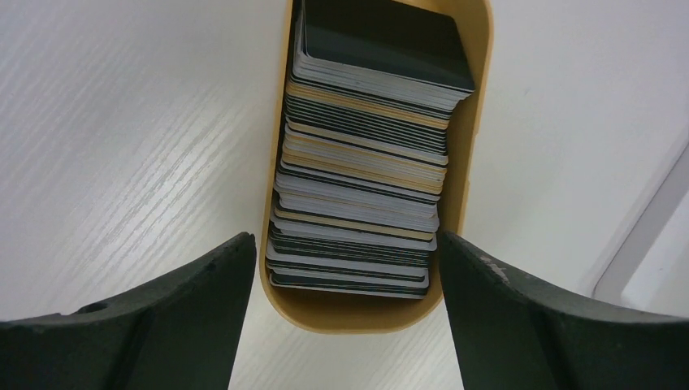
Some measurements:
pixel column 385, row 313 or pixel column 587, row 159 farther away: pixel column 587, row 159
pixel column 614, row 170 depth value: 25.9 cm
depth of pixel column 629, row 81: 25.2 cm
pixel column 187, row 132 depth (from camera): 18.4 cm
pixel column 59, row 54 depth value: 16.6 cm
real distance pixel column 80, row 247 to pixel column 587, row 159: 32.3 cm
